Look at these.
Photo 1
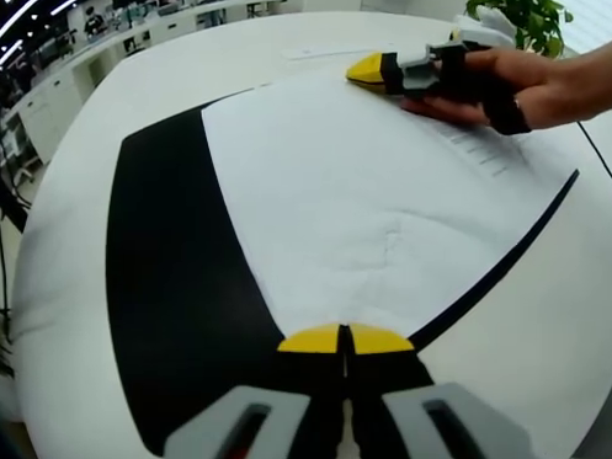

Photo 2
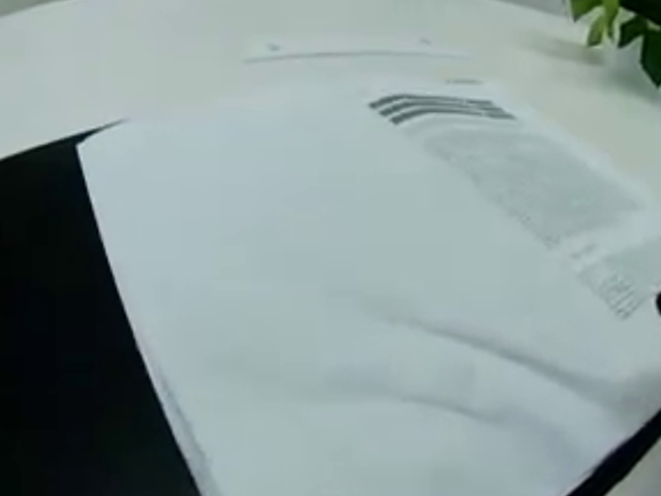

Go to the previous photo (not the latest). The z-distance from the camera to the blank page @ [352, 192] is 6.9 in.
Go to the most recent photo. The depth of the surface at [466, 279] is 8.0 in.
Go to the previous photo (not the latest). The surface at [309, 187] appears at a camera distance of 7.1 in.
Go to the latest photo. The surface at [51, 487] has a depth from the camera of 4.6 in.
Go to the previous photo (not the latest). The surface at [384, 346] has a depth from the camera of 3.5 in.
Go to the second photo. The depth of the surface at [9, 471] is 4.6 in.
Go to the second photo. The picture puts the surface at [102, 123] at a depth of 11.8 in.
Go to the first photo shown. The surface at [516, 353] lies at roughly 4.0 in from the camera.
